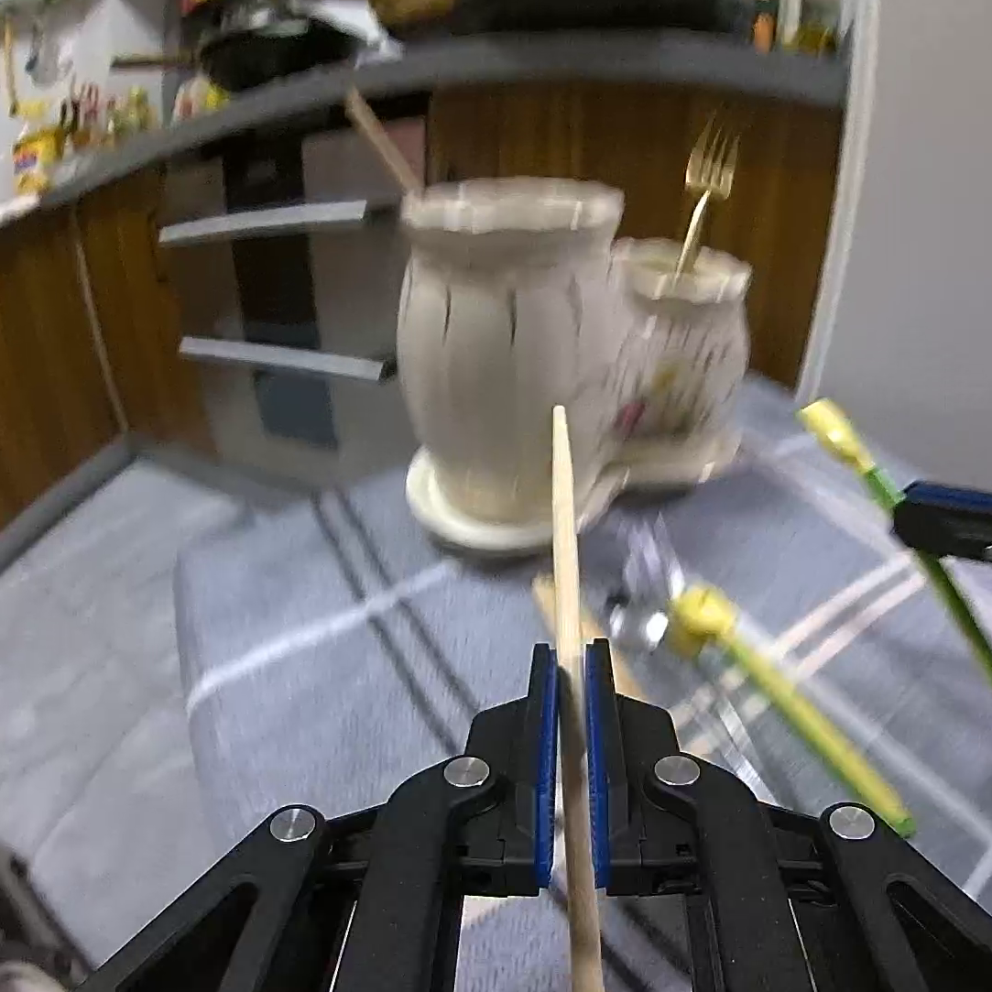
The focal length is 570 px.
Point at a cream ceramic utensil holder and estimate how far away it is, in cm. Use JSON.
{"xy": [515, 325], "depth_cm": 18.5}
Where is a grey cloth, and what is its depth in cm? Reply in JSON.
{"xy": [342, 652], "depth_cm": 21.1}
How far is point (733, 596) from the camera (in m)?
0.250
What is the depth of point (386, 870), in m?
0.053
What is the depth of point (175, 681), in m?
0.729
